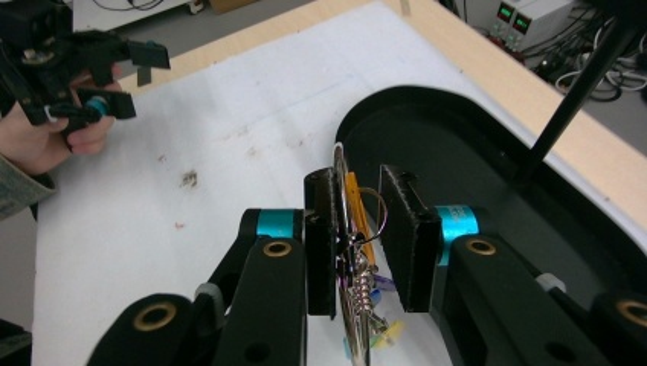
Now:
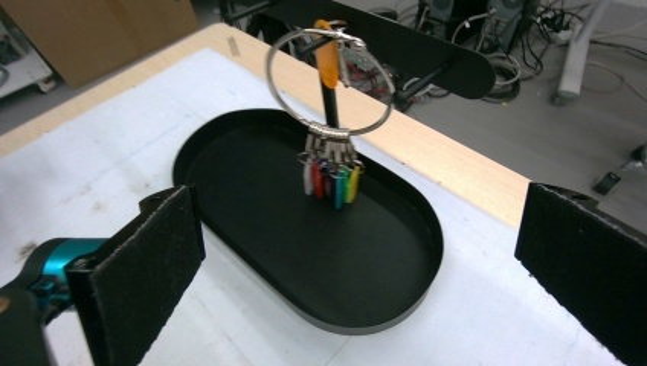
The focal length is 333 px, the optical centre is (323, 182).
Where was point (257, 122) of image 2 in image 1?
[429, 103]
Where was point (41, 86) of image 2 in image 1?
[192, 7]
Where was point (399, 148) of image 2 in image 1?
[598, 176]
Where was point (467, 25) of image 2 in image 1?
out of view
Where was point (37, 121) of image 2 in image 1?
[204, 49]
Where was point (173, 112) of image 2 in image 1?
[335, 68]
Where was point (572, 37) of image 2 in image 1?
out of view
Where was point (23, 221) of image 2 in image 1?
[187, 148]
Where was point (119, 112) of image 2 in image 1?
[281, 56]
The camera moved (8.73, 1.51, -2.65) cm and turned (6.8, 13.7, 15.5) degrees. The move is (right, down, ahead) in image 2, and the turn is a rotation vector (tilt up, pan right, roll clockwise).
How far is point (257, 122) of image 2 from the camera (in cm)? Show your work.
Same point in image 1: (429, 103)
Lens distortion: small
Corrected for the turn = (429, 103) rotated by (-6.8, -13.7, -15.5) degrees = (327, 132)
Disparity in x = 327 - 257 = 70 px
Pixels from centre = 327 - 323 = 4 px
Depth = (focal length × move right - pixels from centre × move ahead) / disparity = (333 × 8.73 - 4 × (-2.65)) / 70 = (2907.09 - (-10.6)) / 70 = 2917.69 / 70 = 41.7 cm
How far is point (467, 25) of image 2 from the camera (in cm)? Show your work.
Same point in image 1: out of view, so can't triangulate
Depth by eye ≈ 142.1 cm
